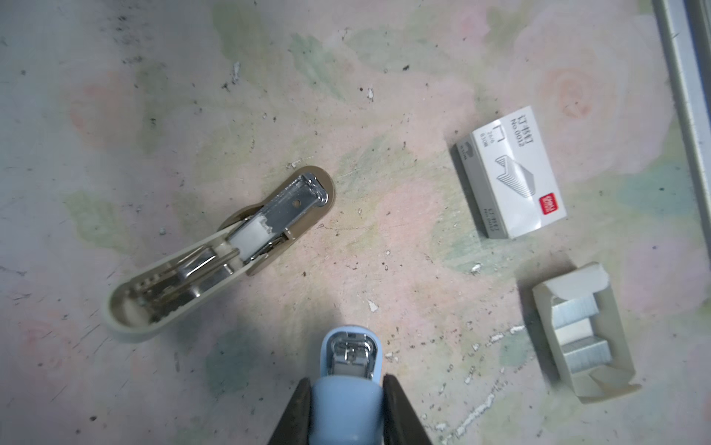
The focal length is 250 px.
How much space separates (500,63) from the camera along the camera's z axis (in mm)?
135

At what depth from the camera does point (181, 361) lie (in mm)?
161

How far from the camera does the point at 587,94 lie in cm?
13.4

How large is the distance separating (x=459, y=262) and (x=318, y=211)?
0.087 metres

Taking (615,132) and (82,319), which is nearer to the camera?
(615,132)

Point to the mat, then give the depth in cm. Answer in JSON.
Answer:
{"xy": [372, 306], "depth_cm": 15.0}

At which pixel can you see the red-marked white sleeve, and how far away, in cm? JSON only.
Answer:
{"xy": [511, 173], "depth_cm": 12.4}

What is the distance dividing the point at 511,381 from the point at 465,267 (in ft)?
0.229

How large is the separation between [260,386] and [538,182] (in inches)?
7.50

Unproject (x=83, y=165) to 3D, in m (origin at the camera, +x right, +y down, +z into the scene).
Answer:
(-0.162, -0.045, 0.154)

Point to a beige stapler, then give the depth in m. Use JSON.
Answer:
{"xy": [230, 254], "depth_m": 0.114}

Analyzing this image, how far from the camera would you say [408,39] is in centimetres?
13.7

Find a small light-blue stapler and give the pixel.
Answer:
(348, 358)

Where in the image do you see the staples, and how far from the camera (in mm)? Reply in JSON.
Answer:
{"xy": [577, 331], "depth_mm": 137}

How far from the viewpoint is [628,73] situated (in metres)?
0.132

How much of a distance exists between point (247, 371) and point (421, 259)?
0.127 meters

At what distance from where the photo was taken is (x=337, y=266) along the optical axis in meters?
0.149

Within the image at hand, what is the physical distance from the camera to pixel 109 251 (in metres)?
0.158

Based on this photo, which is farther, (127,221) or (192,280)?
(127,221)

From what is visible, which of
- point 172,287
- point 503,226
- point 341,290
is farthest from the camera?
point 341,290

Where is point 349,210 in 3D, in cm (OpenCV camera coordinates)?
(0.2, -1.7, 14.6)

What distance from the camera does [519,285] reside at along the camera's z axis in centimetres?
14.4
